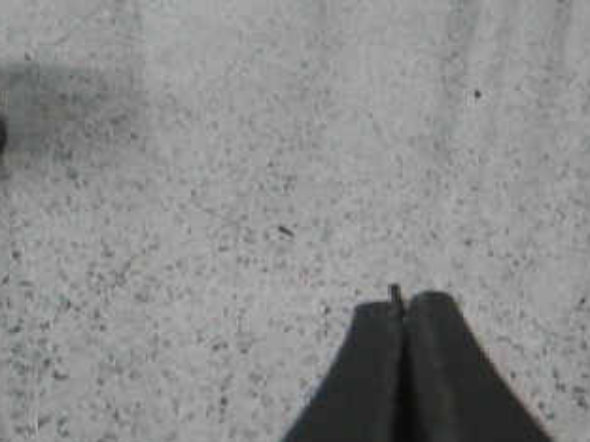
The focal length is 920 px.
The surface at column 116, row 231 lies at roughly 28.5 centimetres from the camera.
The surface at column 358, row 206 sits 29.5 centimetres from the camera.
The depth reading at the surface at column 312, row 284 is 26.2 centimetres.
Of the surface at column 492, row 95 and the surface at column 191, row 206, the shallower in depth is the surface at column 191, row 206.
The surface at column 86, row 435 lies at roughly 21.9 centimetres from the camera.
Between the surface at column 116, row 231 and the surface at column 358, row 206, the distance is 7.3 centimetres.
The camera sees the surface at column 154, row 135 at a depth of 33.6 centimetres.
